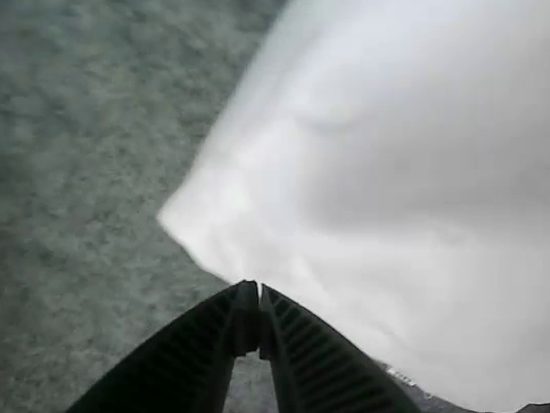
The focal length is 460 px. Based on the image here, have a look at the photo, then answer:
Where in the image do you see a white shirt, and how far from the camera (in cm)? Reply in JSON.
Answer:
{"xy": [434, 178], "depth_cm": 16.1}

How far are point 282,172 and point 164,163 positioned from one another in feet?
0.138

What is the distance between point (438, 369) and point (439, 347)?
0.045 feet

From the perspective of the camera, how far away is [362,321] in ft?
0.639

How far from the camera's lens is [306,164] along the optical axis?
16.2 cm

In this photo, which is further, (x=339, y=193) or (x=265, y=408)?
(x=265, y=408)

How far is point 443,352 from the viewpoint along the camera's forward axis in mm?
201

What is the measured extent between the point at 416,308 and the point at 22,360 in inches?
7.27

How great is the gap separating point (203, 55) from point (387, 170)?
7.2cm

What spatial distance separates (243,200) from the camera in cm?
17.1

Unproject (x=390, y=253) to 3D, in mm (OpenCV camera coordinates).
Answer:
(45, 18, 177)

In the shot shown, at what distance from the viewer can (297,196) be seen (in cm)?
16.9

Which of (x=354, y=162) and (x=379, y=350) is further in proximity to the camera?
(x=379, y=350)

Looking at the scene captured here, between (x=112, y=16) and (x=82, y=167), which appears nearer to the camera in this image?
(x=112, y=16)

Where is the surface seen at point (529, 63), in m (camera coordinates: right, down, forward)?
(0.077, -0.043, 0.140)

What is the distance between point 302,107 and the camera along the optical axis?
0.152 m

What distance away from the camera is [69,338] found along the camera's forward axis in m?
0.214

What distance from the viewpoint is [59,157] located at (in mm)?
169
